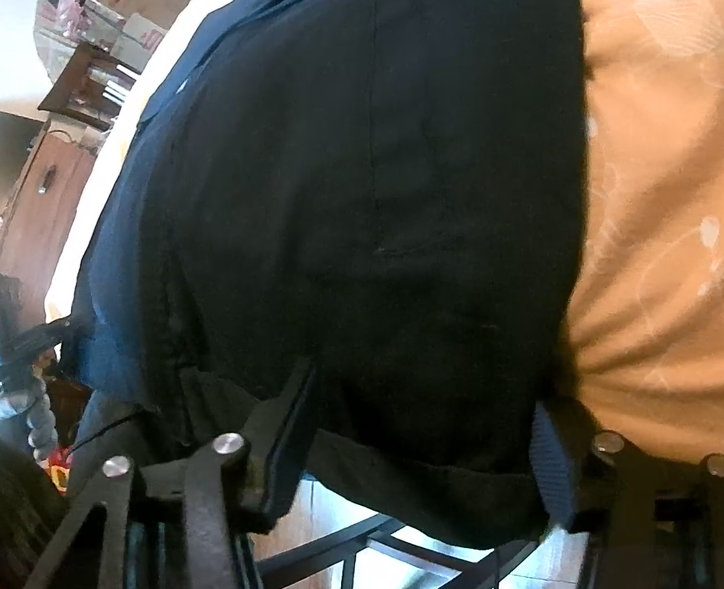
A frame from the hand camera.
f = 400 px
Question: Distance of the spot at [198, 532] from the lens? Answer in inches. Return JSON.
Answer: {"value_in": 2.2}

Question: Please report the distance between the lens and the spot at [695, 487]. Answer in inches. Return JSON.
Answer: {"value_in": 2.0}

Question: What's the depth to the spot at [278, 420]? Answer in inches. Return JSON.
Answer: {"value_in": 3.5}

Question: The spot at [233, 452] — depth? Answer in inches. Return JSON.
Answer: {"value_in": 3.0}

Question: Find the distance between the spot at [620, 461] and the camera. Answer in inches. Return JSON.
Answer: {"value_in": 2.5}

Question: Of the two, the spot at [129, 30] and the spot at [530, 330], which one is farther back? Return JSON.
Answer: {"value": "spot at [129, 30]"}

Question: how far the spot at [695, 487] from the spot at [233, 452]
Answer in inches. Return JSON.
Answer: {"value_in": 3.7}

